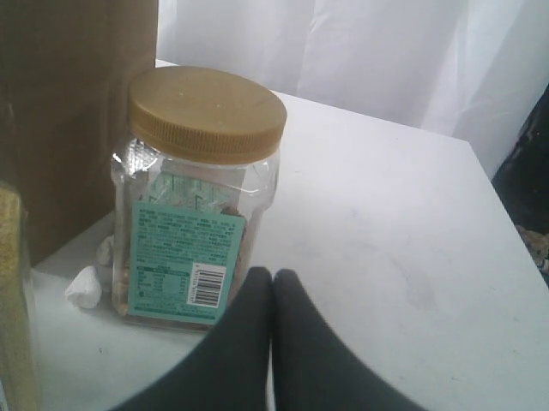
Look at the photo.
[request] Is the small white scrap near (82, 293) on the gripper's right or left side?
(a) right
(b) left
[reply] (b)
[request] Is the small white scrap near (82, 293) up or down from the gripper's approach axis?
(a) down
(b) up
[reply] (a)
